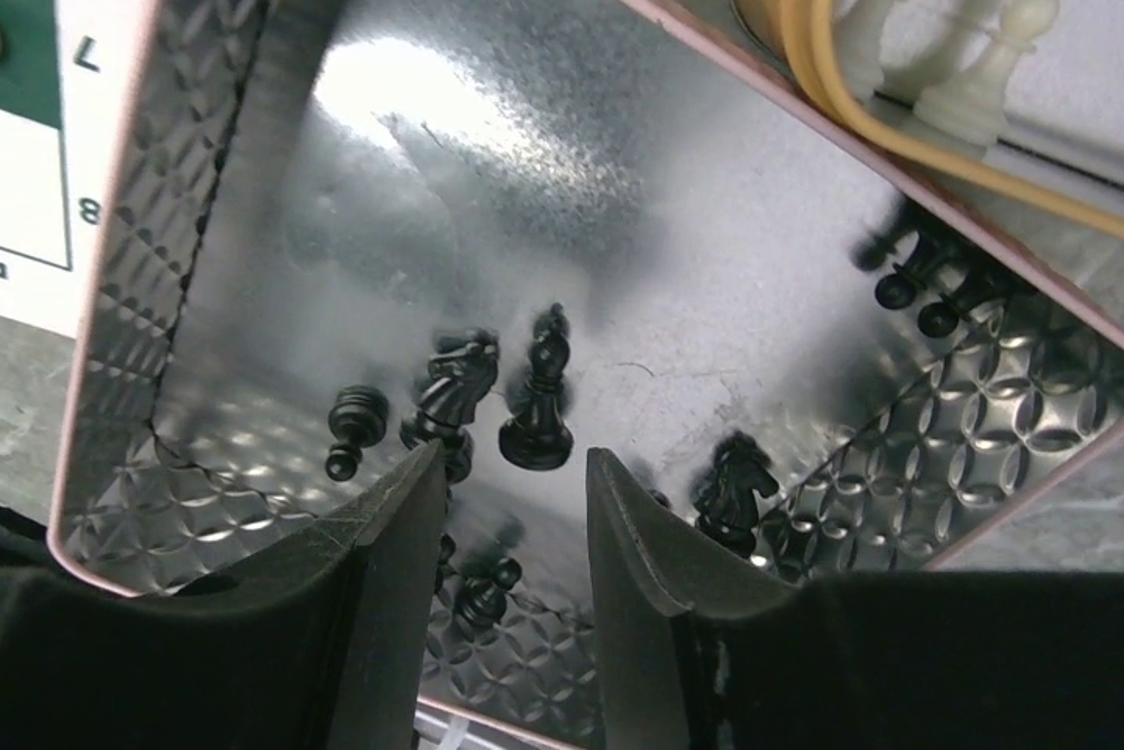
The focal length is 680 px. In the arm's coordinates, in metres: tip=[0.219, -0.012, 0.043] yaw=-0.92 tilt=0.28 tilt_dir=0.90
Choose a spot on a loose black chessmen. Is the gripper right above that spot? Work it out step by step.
Loose black chessmen: pixel (539, 399)
Going straight down, the gripper lands at: (523, 383)
Offset right in the image ≈ 0.004 m
Offset up in the image ≈ -0.003 m
Image right, in the arm's axes = (cos(yaw), sin(yaw)) = (cos(-0.92), sin(-0.92)) = (0.606, -0.796)
Image up, in the arm's axes = (-sin(yaw), cos(yaw)) = (0.796, 0.606)
Move = offset right × image right + offset up × image up = 0.004 × (0.606, -0.796) + (-0.003) × (0.796, 0.606) = (0.000, -0.005) m
Target = tip + move = (0.219, -0.012) + (0.000, -0.005) = (0.219, -0.017) m
Distance to move = √(0.000² + (-0.005)²) = 0.005 m
Lined up (within 0.02 m)? 0.005 < 0.02, so yes
